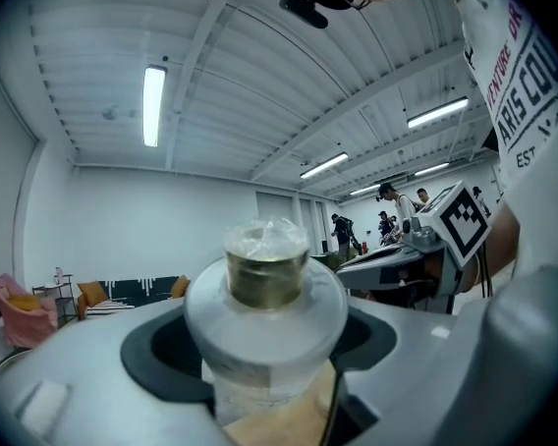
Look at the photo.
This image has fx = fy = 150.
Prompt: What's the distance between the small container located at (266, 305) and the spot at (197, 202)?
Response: 3.3 m

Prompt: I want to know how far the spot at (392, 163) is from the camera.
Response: 3.9 m

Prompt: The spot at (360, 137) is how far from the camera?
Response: 2.7 m

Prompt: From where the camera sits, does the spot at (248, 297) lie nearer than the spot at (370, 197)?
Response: Yes

